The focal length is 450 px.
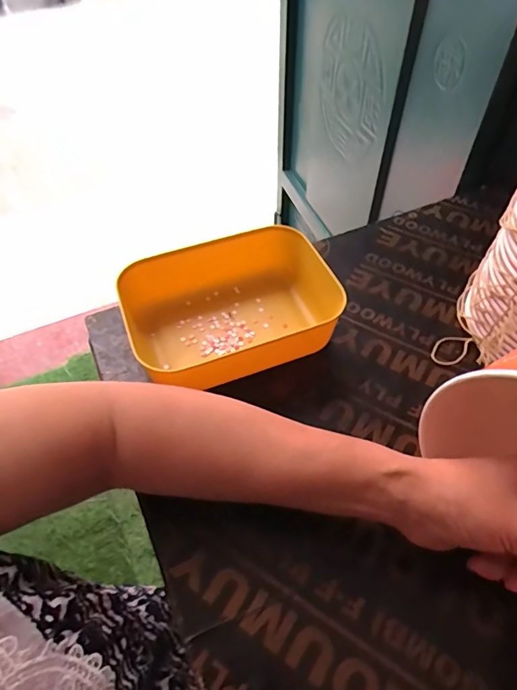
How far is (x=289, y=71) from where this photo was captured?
1.13 metres

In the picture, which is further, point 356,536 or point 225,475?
point 356,536

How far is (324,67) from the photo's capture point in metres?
0.95

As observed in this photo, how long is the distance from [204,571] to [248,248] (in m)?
0.30

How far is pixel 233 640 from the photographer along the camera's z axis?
0.29 metres

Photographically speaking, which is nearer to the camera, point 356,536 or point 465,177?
point 356,536

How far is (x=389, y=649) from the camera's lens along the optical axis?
285 mm

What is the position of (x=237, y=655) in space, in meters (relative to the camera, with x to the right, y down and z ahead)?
(-0.014, 0.198, 0.284)

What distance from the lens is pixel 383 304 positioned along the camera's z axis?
471 mm

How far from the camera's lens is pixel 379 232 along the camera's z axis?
54.6cm

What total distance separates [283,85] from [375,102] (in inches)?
19.47

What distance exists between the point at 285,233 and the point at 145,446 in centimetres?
26.4

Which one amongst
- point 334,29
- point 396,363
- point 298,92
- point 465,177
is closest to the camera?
point 396,363

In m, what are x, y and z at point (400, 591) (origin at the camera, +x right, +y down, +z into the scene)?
(0.097, 0.169, 0.305)

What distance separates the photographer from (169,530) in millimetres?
334

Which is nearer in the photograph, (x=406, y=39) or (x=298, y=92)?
(x=406, y=39)

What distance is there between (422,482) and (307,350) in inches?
6.75

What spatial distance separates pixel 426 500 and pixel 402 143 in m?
0.68

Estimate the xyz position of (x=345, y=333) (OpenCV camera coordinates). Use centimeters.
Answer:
(8.7, -1.1, 44.6)

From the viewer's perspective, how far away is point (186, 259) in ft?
1.47

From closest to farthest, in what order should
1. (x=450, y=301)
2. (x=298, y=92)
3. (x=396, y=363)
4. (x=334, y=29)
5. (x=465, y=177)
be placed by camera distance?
(x=396, y=363) → (x=450, y=301) → (x=465, y=177) → (x=334, y=29) → (x=298, y=92)

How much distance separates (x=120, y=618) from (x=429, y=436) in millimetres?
239

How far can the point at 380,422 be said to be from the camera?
0.38 m
